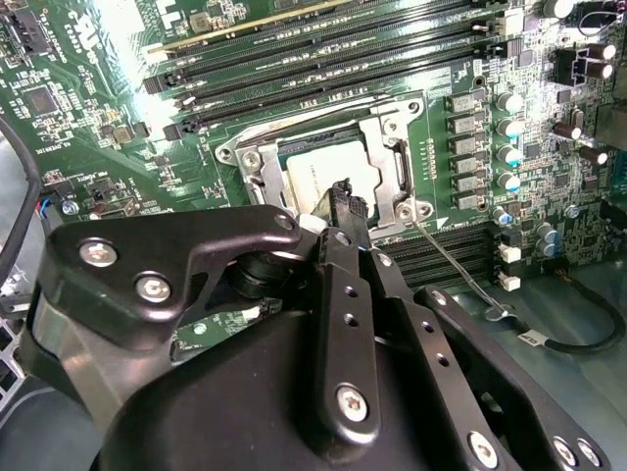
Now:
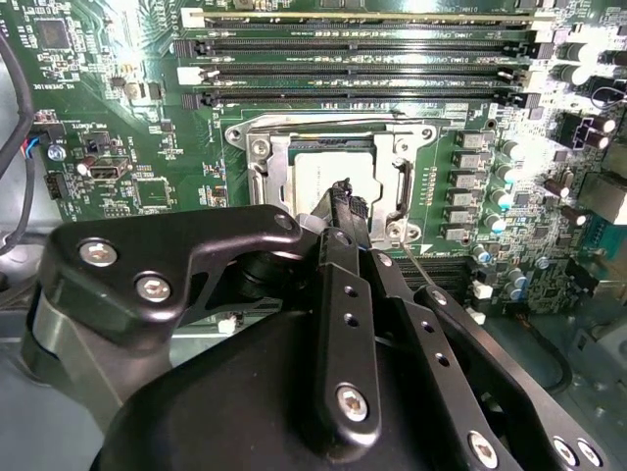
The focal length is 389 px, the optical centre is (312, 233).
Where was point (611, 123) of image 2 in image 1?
[611, 48]
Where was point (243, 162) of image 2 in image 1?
[239, 177]
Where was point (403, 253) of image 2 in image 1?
[418, 232]
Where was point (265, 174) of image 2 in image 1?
[262, 184]
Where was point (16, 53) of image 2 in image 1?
[13, 126]
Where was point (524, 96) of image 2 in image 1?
[504, 45]
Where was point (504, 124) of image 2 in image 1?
[492, 78]
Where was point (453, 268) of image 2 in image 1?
[475, 236]
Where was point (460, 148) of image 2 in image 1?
[452, 114]
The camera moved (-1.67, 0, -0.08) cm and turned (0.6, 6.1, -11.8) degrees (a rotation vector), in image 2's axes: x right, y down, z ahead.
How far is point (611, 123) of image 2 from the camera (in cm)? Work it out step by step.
In image 1: (611, 48)
Lens distortion: small
Without the rotation = (611, 48) rotated by (-0.6, -6.1, 11.8) degrees = (577, 122)
Disparity in x = 577 - 611 = -34 px
Pixels from centre = 577 - 312 = 265 px
Depth = (focal length · move right - pixels from centre · move ahead) / disparity = (389 · (-1.67) - 265 · (-0.08)) / (-34) = (-649.63 - (-21.2)) / (-34) = -628.43 / (-34) = 18.5 cm
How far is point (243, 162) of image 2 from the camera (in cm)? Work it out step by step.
In image 1: (239, 177)
Lens distortion: small
Without the rotation = (239, 177) rotated by (-0.6, -6.1, 11.8) degrees = (209, 161)
Disparity in x = 209 - 243 = -34 px
Pixels from centre = 209 - 312 = -103 px
Depth = (focal length · move right - pixels from centre · move ahead) / disparity = (389 · (-1.67) - (-103) · (-0.08)) / (-34) = (-649.63 - 8.24) / (-34) = -657.87 / (-34) = 19.3 cm
